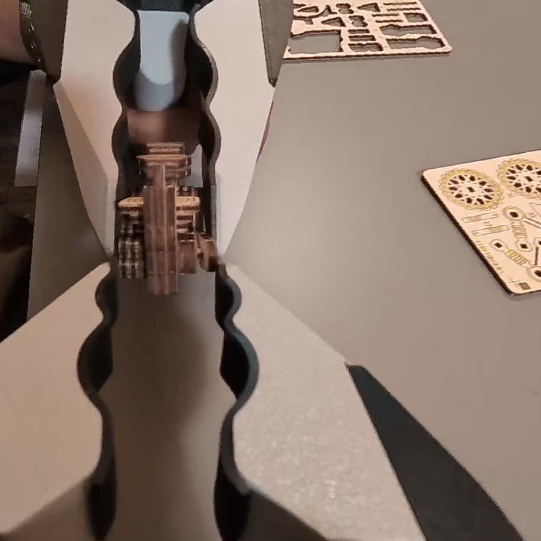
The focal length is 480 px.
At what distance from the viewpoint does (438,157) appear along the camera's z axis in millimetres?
324

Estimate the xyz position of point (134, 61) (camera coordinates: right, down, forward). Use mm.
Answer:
(-52, -77, 175)

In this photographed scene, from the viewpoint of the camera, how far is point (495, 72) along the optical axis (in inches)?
15.35

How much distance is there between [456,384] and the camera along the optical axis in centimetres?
22.6

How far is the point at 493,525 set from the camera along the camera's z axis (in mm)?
70

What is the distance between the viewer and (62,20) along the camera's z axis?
16.3 centimetres

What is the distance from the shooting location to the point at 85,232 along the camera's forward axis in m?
0.249

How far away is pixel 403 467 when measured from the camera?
7.6 centimetres

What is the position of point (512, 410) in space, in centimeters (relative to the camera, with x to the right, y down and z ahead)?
(9.7, 6.0, 22.3)

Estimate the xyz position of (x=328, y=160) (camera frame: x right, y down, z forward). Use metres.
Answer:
(0.030, -0.066, 0.311)

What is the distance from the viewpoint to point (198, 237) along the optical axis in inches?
5.78

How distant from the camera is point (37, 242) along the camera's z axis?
9.44 inches
